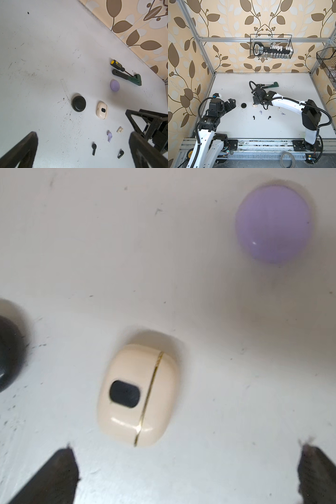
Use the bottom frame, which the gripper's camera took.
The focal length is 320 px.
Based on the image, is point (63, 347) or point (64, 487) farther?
point (63, 347)

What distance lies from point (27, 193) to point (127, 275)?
94mm

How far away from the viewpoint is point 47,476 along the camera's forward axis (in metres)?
0.09

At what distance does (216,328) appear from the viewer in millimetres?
213

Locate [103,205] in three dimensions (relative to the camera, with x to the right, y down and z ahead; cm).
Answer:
(-4.5, -8.8, 22.0)

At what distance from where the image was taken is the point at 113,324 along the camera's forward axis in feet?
0.72

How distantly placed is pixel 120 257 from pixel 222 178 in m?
0.09

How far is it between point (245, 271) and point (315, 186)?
7.7cm

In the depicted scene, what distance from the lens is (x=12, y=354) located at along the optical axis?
20.8cm

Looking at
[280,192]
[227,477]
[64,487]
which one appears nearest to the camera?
[64,487]

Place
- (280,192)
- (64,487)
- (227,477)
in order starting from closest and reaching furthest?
(64,487)
(280,192)
(227,477)

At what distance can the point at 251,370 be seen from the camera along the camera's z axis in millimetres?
210

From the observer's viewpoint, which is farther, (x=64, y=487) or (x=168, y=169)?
(x=168, y=169)

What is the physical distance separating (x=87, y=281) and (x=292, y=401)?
0.510 feet

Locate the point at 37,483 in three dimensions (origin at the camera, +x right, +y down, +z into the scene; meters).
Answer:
(-0.031, 0.032, 0.083)

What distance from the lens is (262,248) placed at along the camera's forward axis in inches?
7.68

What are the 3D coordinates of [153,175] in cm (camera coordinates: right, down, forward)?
(-1.0, -10.9, 21.7)

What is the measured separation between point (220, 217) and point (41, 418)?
0.17m

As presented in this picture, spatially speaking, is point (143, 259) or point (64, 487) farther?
point (143, 259)

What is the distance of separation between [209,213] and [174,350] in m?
0.09

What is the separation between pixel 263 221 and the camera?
191 millimetres

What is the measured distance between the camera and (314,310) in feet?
0.68

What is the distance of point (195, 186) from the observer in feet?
0.70
